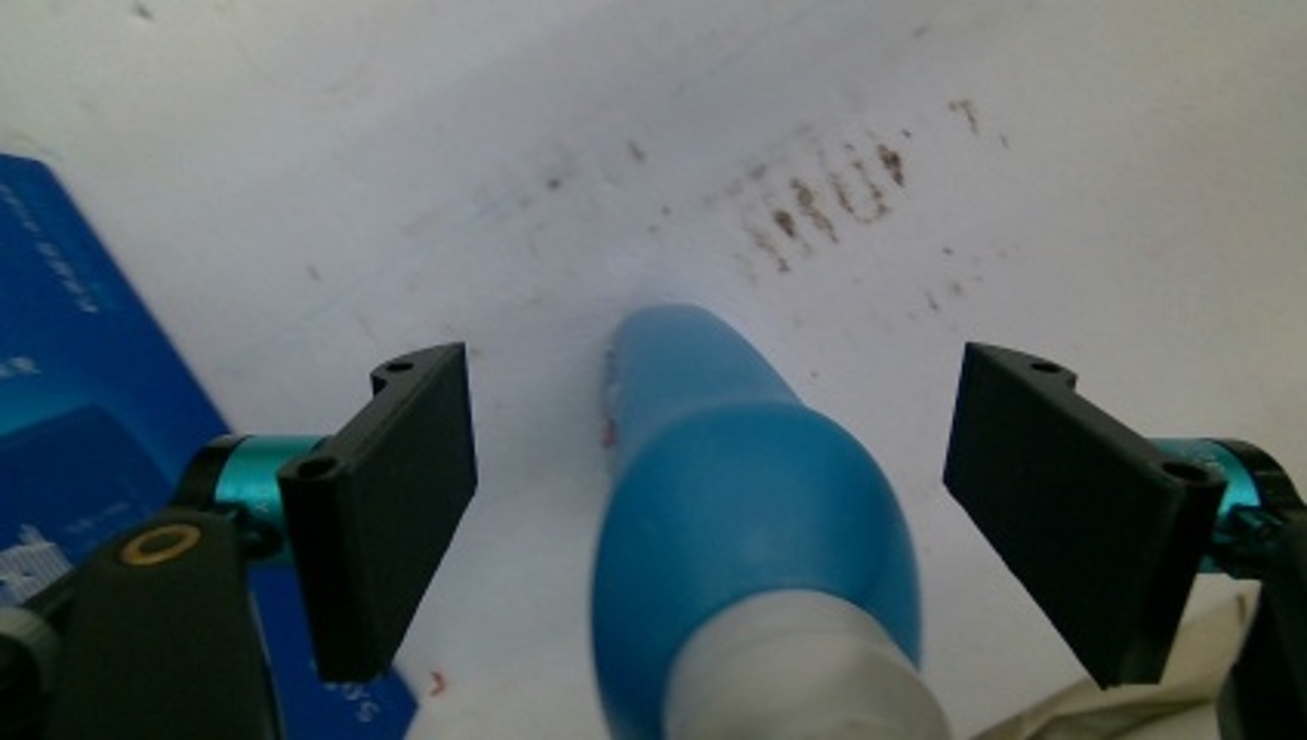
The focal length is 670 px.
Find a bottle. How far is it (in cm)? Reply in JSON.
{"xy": [756, 608], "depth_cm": 8.4}
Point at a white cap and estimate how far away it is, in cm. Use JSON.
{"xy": [790, 670], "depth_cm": 7.3}
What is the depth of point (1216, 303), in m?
0.267
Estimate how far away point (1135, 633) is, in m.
0.072
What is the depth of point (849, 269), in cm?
25.5
